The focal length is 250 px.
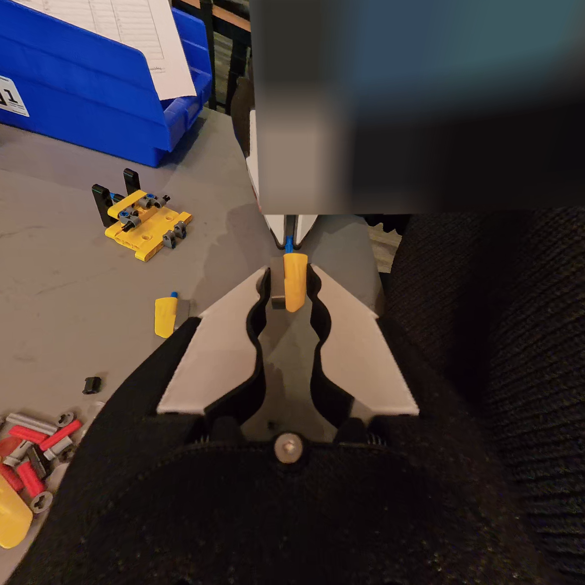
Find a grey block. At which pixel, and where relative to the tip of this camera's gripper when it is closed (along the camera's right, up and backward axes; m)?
(278, 286), offset (-0.008, -0.011, 0.012)

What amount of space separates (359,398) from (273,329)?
0.460ft

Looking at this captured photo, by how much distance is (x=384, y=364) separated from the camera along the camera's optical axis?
76 millimetres

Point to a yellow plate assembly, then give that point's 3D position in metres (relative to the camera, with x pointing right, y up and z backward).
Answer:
(142, 221), at (-0.130, 0.062, -0.214)

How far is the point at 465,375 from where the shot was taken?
16.4 cm

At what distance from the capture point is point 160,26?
30.0 cm

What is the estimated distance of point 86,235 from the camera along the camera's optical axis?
0.653ft

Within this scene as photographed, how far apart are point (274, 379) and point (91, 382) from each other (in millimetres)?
109

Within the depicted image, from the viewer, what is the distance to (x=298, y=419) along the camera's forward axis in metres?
0.167

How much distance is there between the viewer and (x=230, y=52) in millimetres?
2043

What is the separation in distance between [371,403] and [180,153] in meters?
0.357

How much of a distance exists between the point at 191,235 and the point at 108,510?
222 millimetres

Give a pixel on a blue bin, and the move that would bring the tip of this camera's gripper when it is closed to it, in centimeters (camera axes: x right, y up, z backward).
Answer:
(95, 95), offset (-17.5, 16.1, -6.6)

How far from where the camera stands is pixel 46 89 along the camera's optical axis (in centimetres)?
21.6

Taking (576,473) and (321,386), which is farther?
(576,473)

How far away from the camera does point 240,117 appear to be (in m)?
0.169

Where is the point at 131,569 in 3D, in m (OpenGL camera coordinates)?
(-0.025, -0.042, -0.038)

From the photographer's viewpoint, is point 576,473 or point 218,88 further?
point 218,88

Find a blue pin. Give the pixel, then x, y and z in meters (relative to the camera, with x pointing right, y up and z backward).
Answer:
(288, 244), at (-0.002, 0.031, -0.157)

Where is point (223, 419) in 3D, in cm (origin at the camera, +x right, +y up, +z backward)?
(-1.7, -3.1, -6.0)

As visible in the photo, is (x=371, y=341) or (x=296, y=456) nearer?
(x=296, y=456)

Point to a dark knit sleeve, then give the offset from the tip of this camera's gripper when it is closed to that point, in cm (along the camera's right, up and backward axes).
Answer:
(506, 348), offset (12.4, -4.7, 1.1)
